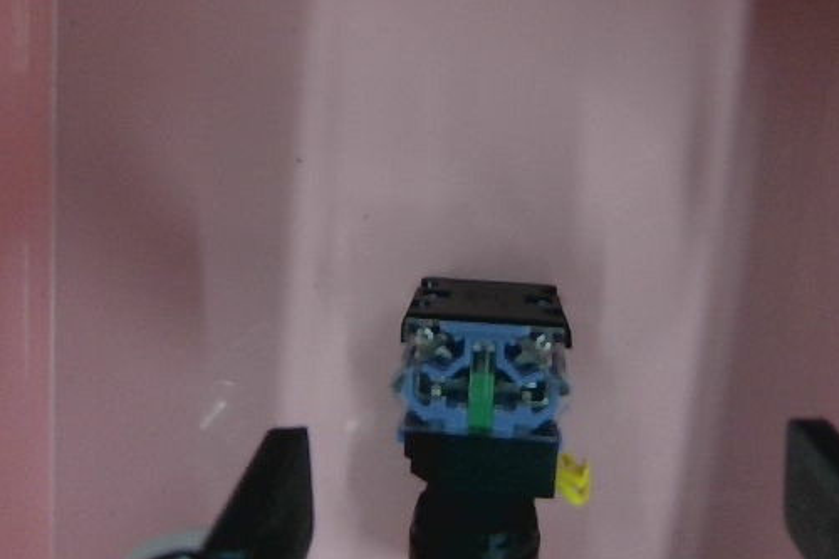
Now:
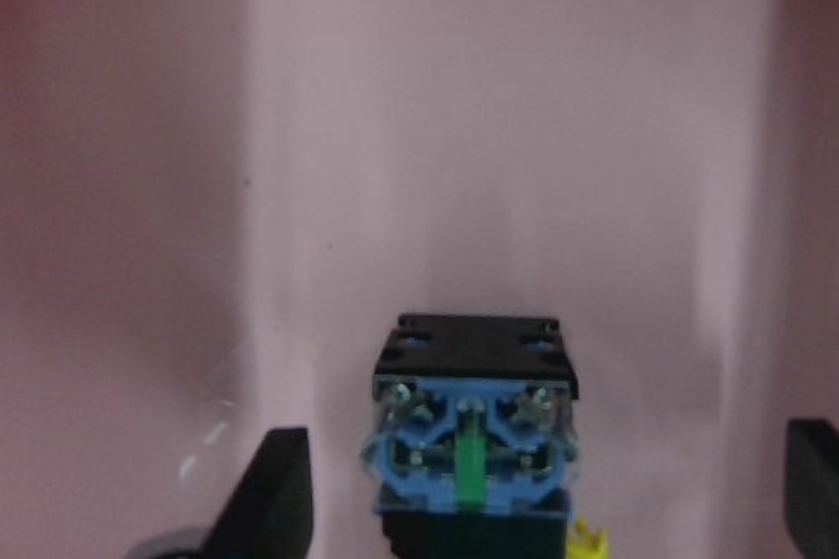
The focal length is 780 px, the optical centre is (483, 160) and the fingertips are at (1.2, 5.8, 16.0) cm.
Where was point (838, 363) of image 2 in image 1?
[791, 335]
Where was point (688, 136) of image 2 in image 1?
[672, 137]
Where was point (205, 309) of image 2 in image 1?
[254, 270]
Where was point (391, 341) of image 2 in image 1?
[417, 296]
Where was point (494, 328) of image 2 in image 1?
[502, 289]
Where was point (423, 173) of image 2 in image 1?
[450, 158]
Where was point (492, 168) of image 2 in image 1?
[508, 156]
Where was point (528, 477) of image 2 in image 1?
[529, 408]
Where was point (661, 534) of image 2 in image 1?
[635, 473]
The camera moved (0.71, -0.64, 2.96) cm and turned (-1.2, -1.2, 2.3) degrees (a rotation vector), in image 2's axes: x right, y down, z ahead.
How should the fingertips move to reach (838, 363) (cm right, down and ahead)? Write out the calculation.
In image 1: (791, 335)
Lens distortion: small
Without the rotation = (791, 335) rotated by (1.2, 1.2, -2.3) degrees = (815, 306)
Parallax in y = 306 - 363 = -57 px
Pixels from centre = 306 - 160 = 146 px
Depth = (focal length × move down - pixels from centre × move ahead) / parallax = (780 × (-0.64) - 146 × 2.96) / (-57) = (-499.2 - 432.16) / (-57) = -931.36 / (-57) = 16.3 cm
Right of the camera = (x - centre x) × depth / focal length = (838 - 483) × 16.3 / 780 = 7.4 cm
Down from the camera = (y - centre y) × depth / focal length = (363 - 160) × 16.3 / 780 = 4.2 cm
Offset = (right, down, depth) - fingertips = (7.4, 4.2, 16.3) - (1.2, 5.8, 16.0) = (6.2, -1.6, 0.3) cm
Between the fingers? no
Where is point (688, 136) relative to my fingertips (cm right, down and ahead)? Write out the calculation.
In image 1: (672, 137)
Lens distortion: small
Without the rotation = (672, 137) rotated by (1.2, 1.2, -2.3) degrees = (688, 113)
Parallax in y = 113 - 136 = -23 px
Pixels from centre = 113 - 160 = -47 px
Depth = (focal length × move down - pixels from centre × move ahead) / parallax = (780 × (-0.64) - (-47) × 2.96) / (-23) = (-499.2 - (-139.12)) / (-23) = -360.08 / (-23) = 15.7 cm
Right of the camera = (x - centre x) × depth / focal length = (688 - 483) × 15.7 / 780 = 4.1 cm
Down from the camera = (y - centre y) × depth / focal length = (136 - 160) × 15.7 / 780 = -0.5 cm
Offset = (right, down, depth) - fingertips = (4.1, -0.5, 15.7) - (1.2, 5.8, 16.0) = (2.9, -6.3, -0.3) cm
Between the fingers? no
